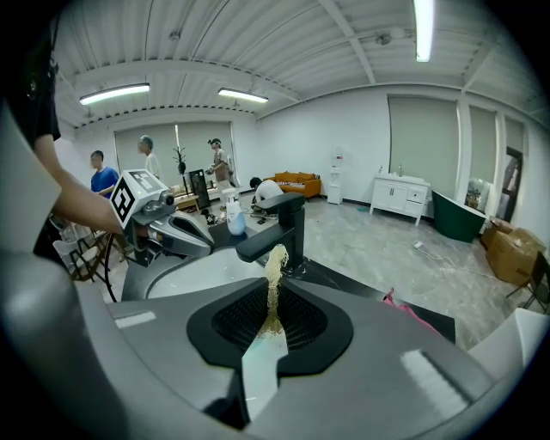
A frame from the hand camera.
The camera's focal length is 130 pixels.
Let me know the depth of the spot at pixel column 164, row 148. Roughly 265.8 cm
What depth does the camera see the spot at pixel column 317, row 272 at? Roughly 28.2 cm
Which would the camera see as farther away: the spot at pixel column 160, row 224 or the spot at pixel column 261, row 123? The spot at pixel column 261, row 123
